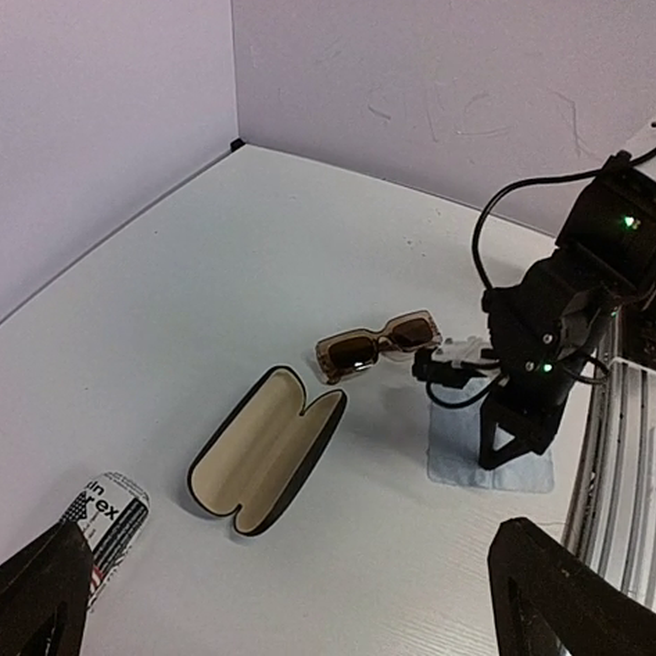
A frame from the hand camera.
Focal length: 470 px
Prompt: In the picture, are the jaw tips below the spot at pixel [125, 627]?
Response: no

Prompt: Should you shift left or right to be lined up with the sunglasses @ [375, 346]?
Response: right

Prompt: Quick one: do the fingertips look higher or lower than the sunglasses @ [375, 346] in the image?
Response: lower

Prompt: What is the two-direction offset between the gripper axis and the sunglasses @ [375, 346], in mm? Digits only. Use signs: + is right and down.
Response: [92, 158]

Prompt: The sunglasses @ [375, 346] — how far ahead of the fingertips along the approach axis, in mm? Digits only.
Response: 381

